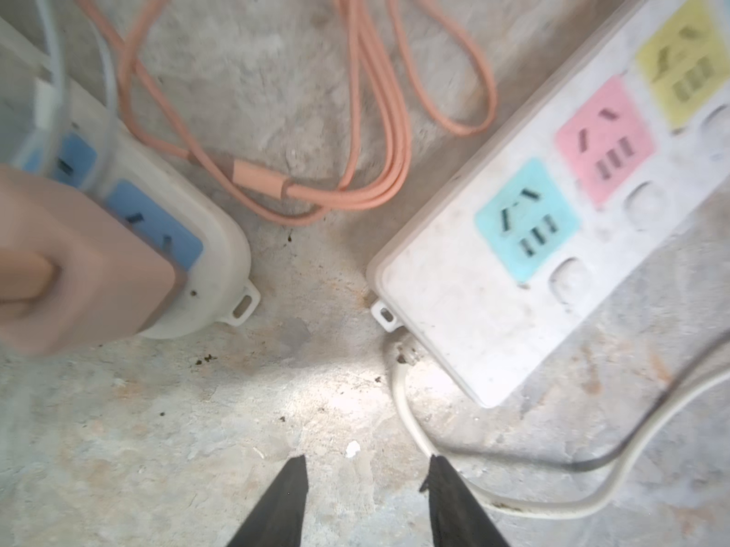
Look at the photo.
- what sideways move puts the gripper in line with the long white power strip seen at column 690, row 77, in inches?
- right by 5.0 inches
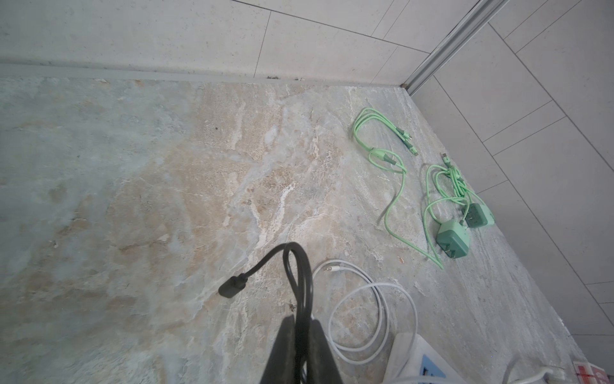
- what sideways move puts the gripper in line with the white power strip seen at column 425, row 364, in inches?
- right by 5.2 inches
